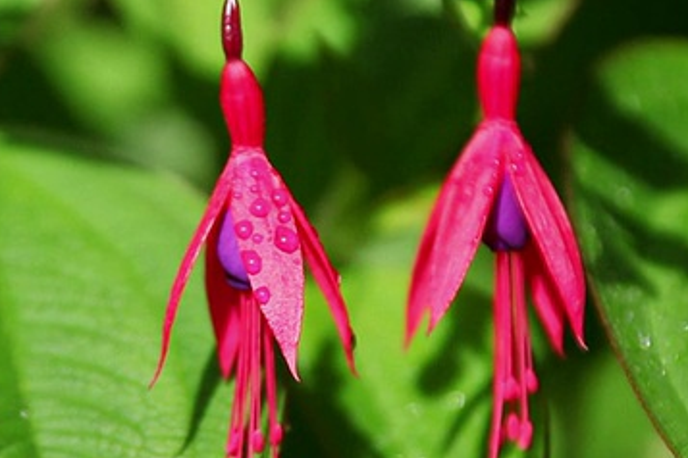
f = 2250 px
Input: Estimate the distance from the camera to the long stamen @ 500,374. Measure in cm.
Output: 22.9 centimetres
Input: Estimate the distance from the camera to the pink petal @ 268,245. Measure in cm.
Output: 21.3 centimetres
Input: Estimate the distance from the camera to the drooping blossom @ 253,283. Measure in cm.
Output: 21.2 centimetres
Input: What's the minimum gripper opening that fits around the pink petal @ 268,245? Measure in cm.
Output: 0.6 centimetres
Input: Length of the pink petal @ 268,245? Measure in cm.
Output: 2.2 centimetres
